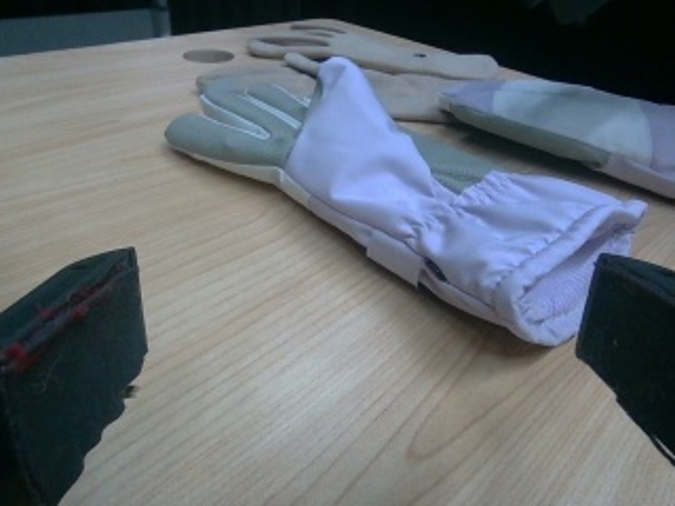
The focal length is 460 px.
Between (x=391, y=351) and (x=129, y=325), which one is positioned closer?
(x=129, y=325)

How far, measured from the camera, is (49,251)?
7.56 inches

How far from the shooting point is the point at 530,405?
0.506 feet

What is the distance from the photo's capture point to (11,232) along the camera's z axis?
0.656 ft

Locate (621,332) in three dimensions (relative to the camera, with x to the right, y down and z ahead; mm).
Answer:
(48, 13, 79)

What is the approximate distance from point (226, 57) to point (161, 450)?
0.421 m

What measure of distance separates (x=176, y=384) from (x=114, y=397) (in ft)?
0.245

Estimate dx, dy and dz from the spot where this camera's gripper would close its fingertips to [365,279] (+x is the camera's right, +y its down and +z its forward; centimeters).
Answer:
(0.7, 0.4, 8.4)

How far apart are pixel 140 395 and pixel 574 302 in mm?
155

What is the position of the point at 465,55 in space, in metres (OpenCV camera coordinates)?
(0.127, -0.196, 0.460)

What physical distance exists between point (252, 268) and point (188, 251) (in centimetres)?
3.0

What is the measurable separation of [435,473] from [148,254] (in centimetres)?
14.3

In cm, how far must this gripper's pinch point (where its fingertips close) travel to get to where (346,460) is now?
5.6

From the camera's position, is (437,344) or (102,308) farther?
(437,344)

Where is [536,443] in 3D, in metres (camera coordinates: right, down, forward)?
(0.061, 0.059, 0.143)

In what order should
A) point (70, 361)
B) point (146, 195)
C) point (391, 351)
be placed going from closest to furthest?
point (70, 361) < point (391, 351) < point (146, 195)

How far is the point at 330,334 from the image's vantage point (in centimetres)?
17.1

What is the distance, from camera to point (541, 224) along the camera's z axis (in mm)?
166

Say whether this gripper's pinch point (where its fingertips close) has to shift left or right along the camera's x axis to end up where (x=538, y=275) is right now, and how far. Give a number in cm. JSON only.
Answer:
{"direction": "right", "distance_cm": 6.0}

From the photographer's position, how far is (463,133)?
337 millimetres

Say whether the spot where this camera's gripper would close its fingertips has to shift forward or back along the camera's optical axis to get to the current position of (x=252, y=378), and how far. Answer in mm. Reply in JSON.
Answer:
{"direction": "forward", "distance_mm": 38}

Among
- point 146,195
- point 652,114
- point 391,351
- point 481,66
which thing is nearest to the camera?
point 391,351

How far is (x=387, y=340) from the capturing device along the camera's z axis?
17.1 centimetres

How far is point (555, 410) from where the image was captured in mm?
154

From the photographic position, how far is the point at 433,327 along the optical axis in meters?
0.179

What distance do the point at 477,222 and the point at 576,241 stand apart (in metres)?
0.034

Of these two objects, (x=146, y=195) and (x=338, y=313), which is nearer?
(x=338, y=313)
